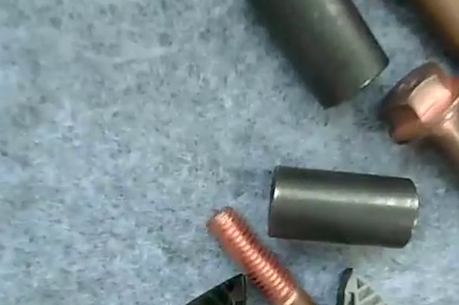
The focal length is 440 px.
Measure longest side of the dark sleeve at x=342, y=207. (in m) Digits only.
0.033
Give your best guess for how wide the dark sleeve at x=342, y=207 is. (in m) Digits only.
0.017
How far from the camera would you say the copper bolt at x=270, y=280 is? (in m) Digits only.
0.104
